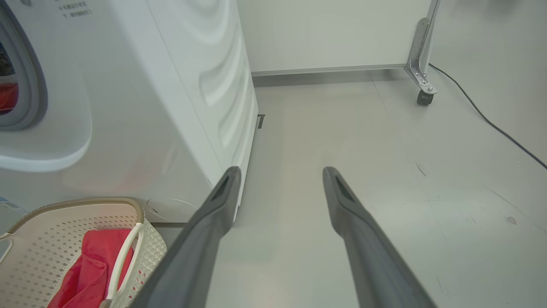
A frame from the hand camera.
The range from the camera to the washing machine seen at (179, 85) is 26 cm.
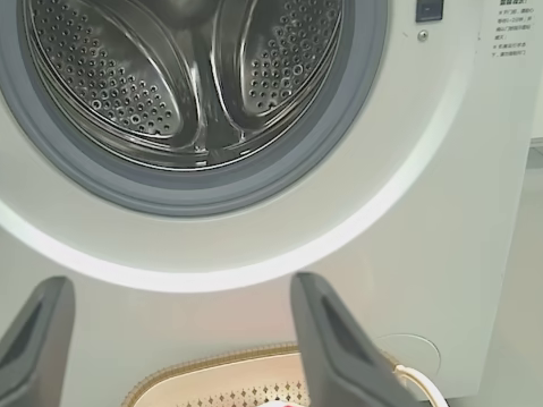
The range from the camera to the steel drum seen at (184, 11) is 74 cm.
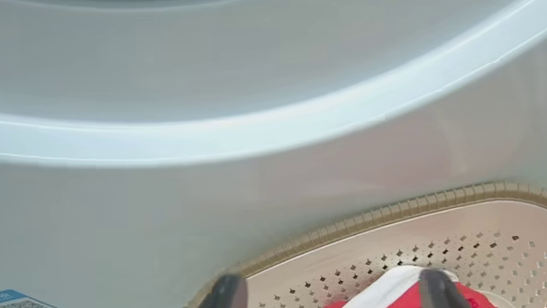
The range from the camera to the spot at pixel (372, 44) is 21 cm.
